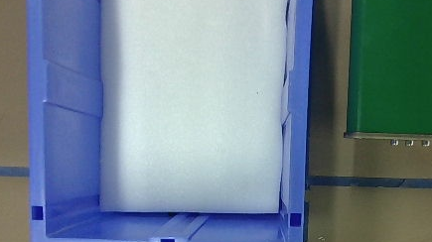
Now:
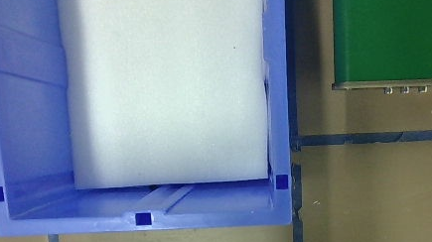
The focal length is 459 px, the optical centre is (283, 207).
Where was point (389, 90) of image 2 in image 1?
[395, 142]
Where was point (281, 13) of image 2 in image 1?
[306, 71]
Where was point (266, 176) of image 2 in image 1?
[277, 211]
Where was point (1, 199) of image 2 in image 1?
[40, 218]
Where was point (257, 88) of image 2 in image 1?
[275, 131]
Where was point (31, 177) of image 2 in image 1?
[65, 198]
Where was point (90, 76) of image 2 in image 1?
[124, 110]
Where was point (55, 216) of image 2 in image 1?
[85, 236]
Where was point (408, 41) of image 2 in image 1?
[415, 100]
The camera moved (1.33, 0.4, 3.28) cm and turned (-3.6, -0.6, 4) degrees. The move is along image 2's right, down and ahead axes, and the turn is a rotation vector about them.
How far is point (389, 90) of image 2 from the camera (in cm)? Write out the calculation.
Match in image 1: (395, 142)
Lens distortion: small
Without the rotation = (395, 142) rotated by (3.6, 0.6, -4) degrees = (396, 104)
Shift in y = 104 − 90 = 14 px
Pixels from centre = 104 − 207 = -103 px
Depth = (focal length × move down − pixels from centre × move ahead) ÷ shift = (459 × 0.4 − (-103) × 3.28) ÷ 14 = (183.6 − (-337.84)) ÷ 14 = 521.44 ÷ 14 = 37.2 cm
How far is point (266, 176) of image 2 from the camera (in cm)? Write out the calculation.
Match in image 1: (277, 211)
Lens distortion: small
Without the rotation = (277, 211) rotated by (3.6, 0.6, -4) degrees = (281, 182)
Shift in x = 281 − 266 = 15 px
Pixels from centre = 281 − 283 = -2 px
Depth = (focal length × move right − pixels from centre × move ahead) ÷ shift = (459 × 1.33 − (-2) × 3.28) ÷ 15 = (610.47 − (-6.56)) ÷ 15 = 617.03 ÷ 15 = 41.1 cm
